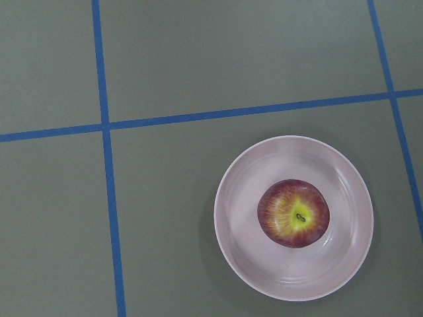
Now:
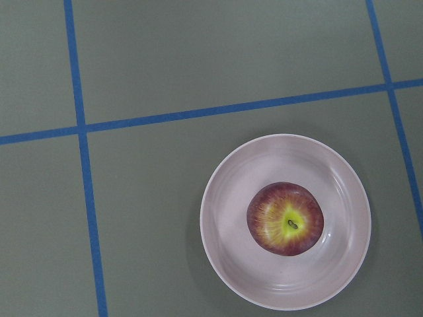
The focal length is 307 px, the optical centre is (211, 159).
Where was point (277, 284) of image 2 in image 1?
[285, 278]
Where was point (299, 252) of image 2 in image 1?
[306, 244]
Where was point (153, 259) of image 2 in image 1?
[168, 250]
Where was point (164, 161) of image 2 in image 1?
[181, 158]
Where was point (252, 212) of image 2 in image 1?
[264, 206]
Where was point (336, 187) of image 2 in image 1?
[341, 187]
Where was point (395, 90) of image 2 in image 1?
[397, 99]
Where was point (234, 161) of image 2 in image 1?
[246, 160]
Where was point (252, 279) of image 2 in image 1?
[261, 271]
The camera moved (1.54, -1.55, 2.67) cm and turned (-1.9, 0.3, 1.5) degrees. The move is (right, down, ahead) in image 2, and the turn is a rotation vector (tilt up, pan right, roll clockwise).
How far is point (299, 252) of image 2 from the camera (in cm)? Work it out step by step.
In image 1: (306, 244)
Lens distortion: small
With the camera's turn undone = (306, 244) rotated by (1.9, -0.3, -1.5) degrees = (305, 231)
Shift in y = 231 - 252 = -21 px
Pixels from centre = 231 - 159 = 72 px
Depth = (focal length × move down - pixels from centre × move ahead) / shift = (307 × (-1.55) - 72 × 2.67) / (-21) = (-475.85 - 192.24) / (-21) = -668.09 / (-21) = 31.8 cm
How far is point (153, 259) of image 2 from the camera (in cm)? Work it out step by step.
In image 1: (168, 250)
Lens distortion: small
With the camera's turn undone = (168, 250) rotated by (1.9, -0.3, -1.5) degrees = (169, 240)
Shift in y = 240 - 259 = -19 px
Pixels from centre = 240 - 159 = 81 px
Depth = (focal length × move down - pixels from centre × move ahead) / shift = (307 × (-1.55) - 81 × 2.67) / (-19) = (-475.85 - 216.27) / (-19) = -692.12 / (-19) = 36.4 cm
